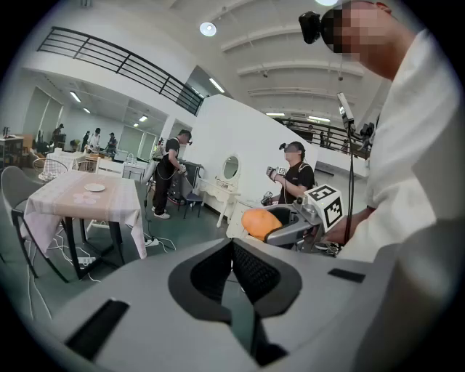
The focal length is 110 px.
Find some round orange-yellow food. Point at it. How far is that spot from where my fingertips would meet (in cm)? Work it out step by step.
Where the fingertips would meet: at (239, 235), depth ≈ 11.0 cm
Round orange-yellow food: at (259, 222), depth ≈ 19.6 cm
Ahead = object depth - fingertip depth = 19.6 - 11.0 = 8.6 cm
Right of the fingertips ≈ 4.3 cm
Down from the fingertips ≈ 1.7 cm
Straight-line distance = √(ahead² + right² + down²) = √(8.6² + 4.3² + 1.7²) = 9.8 cm
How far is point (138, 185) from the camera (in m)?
2.763
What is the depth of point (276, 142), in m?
2.229
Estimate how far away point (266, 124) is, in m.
2.343
